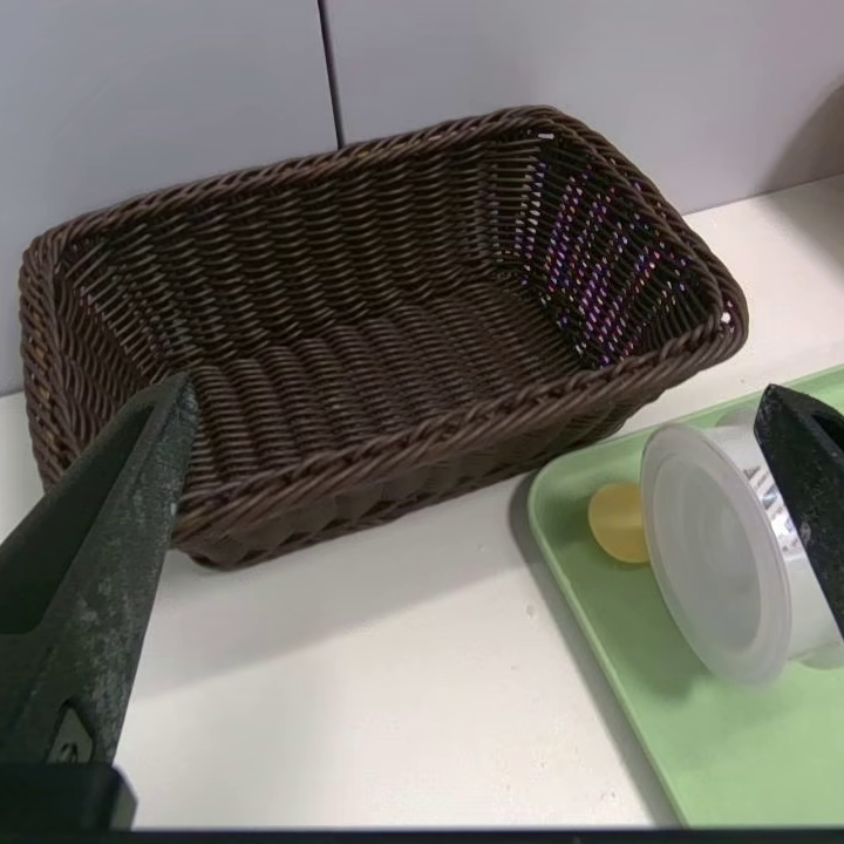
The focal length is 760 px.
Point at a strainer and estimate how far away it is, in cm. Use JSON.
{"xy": [710, 562], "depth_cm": 29.3}
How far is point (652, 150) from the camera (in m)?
0.474
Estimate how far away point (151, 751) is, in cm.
31.6
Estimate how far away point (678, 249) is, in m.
0.344
